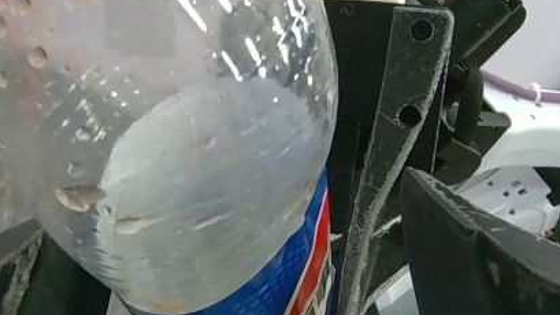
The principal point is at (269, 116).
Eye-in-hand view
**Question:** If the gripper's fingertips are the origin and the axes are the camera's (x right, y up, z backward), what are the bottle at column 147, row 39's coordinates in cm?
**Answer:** [-1.3, 2.9, 8.5]

